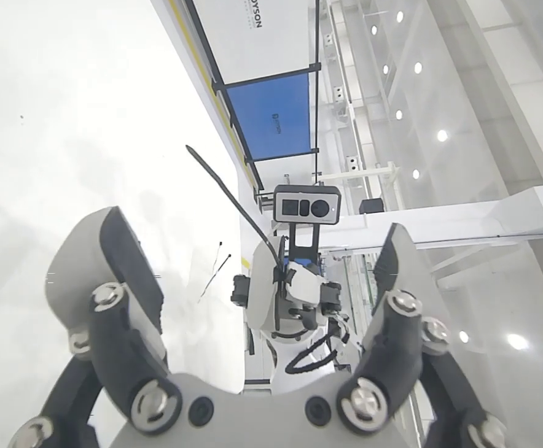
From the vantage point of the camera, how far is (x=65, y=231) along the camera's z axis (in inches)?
8.18

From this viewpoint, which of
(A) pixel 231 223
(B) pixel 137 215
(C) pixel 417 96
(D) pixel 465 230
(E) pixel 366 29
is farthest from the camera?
(E) pixel 366 29

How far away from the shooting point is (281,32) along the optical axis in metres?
1.63

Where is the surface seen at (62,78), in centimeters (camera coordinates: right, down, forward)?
(-17.1, -11.9, 20.3)

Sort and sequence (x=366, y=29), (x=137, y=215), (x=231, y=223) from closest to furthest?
(x=137, y=215) < (x=231, y=223) < (x=366, y=29)

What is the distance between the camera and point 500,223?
293.3 cm

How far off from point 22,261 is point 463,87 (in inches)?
184.87

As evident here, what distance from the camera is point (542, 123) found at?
281.8 cm

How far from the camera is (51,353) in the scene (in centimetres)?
19.6

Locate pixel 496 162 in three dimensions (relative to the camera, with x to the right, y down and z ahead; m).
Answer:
(2.656, -0.755, 3.365)

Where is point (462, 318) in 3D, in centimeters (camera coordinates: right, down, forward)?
(258.4, 125.4, 402.1)

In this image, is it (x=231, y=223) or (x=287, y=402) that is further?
(x=231, y=223)

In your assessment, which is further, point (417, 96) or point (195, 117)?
point (417, 96)

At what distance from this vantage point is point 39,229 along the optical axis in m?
0.18

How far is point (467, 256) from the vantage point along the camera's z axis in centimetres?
387.6

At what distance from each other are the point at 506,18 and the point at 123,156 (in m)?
4.67

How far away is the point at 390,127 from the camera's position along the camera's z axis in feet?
15.88

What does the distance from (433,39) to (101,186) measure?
16.864ft

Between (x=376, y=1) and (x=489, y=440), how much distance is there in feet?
21.02

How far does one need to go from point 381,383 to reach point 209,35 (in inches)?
80.39

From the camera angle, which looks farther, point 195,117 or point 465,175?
point 465,175

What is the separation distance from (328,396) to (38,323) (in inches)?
8.45

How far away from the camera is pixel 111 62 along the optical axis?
0.26 m
